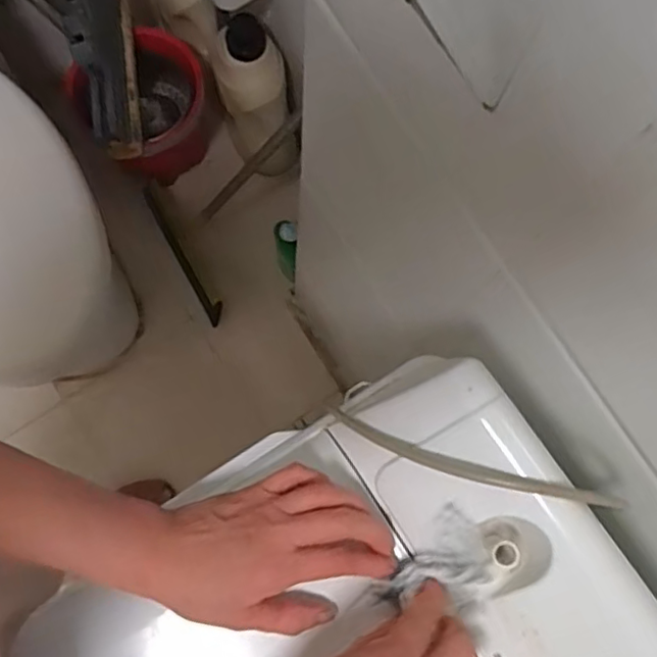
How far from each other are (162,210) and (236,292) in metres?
0.211

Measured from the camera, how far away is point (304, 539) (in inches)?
14.29

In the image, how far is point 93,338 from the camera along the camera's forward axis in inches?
48.31

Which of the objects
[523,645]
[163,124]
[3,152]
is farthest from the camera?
[163,124]

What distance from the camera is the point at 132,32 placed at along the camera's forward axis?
1160mm

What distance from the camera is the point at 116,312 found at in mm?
1230

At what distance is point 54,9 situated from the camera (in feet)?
3.139

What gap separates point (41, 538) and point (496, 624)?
0.871 feet

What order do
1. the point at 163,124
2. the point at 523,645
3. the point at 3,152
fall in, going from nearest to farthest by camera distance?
1. the point at 523,645
2. the point at 3,152
3. the point at 163,124

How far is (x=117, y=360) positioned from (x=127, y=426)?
0.133 m

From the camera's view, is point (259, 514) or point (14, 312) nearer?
point (259, 514)

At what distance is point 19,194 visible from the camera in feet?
3.545

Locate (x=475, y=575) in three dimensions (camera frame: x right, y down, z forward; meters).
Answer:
(0.084, 0.141, 0.352)

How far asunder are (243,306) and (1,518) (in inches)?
36.79

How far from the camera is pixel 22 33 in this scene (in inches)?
38.58

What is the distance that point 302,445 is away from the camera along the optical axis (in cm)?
43.8

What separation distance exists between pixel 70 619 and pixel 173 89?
1088 mm

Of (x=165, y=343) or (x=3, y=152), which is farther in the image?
(x=165, y=343)

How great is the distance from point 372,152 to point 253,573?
565 millimetres

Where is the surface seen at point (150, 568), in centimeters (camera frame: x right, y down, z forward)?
(-10.3, 13.9, 35.7)

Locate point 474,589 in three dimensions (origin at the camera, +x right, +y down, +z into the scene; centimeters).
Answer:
(8.8, 15.6, 36.9)

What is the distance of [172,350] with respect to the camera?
1.243 meters
